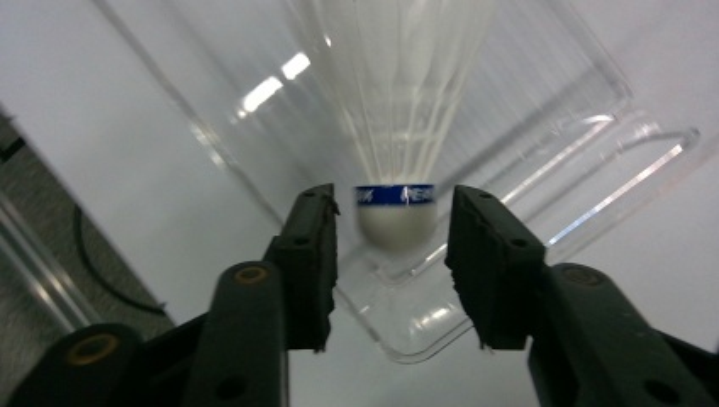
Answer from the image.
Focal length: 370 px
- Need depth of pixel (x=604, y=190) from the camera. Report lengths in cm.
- That's 18.2 centimetres.
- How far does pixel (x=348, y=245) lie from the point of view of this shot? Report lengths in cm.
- It's about 18.6 centimetres away.
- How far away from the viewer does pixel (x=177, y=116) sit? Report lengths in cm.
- Looks like 18.5 centimetres.
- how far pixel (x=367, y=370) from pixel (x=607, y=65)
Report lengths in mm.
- Just about 194 millimetres.
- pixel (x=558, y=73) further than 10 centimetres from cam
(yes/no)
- yes
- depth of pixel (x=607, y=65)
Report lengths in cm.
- Estimated at 17.7 centimetres.
